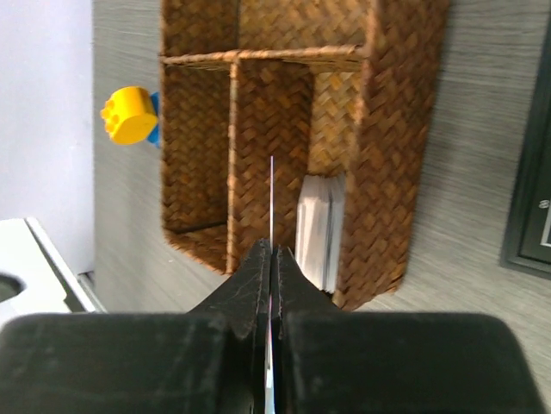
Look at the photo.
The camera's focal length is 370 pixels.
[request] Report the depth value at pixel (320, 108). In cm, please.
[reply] 28.3
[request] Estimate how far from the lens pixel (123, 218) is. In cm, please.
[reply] 58.2
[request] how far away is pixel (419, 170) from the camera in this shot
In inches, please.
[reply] 9.2
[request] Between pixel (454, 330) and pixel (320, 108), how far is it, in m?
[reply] 0.265
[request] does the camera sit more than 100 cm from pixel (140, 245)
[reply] no
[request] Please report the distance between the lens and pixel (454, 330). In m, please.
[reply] 0.033
